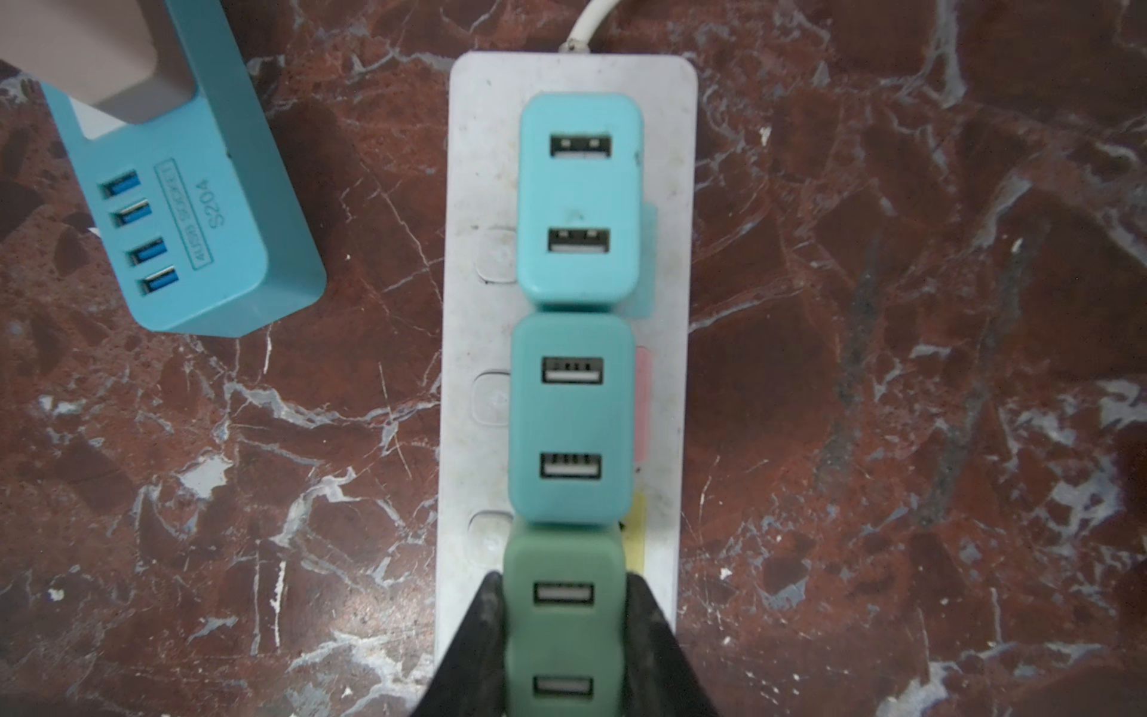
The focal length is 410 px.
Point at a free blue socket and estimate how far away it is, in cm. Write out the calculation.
Location: (583, 135)
Edge pixels: (577, 306), (582, 94)
Size in the image = √((582 - 577)² + (306 - 94)²) = 212 px
Physical size ≈ 4.1 cm
Depth = focal length · physical size / size in the image = 410 · 4.1 / 212 = 7.9 cm
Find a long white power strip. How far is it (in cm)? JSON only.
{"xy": [496, 80], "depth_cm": 12.7}
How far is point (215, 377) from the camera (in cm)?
16.2
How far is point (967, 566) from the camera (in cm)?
15.6
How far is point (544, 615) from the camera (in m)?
0.076
